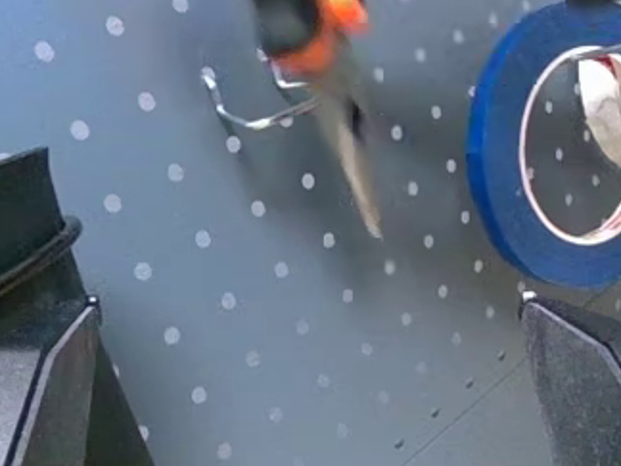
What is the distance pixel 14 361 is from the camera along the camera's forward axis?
9.9cm

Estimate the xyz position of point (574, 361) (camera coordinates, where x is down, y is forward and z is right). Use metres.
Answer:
(0.019, 0.111, 0.039)

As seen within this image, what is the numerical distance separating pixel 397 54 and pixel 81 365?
0.235m

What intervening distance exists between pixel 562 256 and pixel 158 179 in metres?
0.220

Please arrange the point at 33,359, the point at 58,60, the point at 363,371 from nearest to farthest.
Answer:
the point at 33,359 → the point at 58,60 → the point at 363,371

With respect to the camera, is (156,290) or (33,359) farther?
(156,290)

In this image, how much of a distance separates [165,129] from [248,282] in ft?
0.203

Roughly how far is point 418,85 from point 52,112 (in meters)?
0.161

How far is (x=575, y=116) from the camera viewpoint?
408 mm

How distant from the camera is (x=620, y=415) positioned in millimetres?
96

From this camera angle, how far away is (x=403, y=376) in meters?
0.330

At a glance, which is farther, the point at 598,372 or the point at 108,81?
the point at 108,81

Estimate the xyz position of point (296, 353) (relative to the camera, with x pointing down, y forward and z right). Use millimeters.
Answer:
(47, 289, -6)

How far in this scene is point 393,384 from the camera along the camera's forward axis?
1.072 ft

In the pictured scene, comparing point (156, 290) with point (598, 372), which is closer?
point (598, 372)

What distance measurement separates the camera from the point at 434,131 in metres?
0.335

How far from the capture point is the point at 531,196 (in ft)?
1.192

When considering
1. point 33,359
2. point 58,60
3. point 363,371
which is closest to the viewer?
point 33,359

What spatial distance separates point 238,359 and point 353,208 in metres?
0.078

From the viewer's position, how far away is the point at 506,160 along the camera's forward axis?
0.348m

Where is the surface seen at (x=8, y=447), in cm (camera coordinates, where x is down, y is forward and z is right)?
(2.5, 8.4, -3.5)

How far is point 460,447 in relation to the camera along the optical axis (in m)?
0.363

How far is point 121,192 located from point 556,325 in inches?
6.30
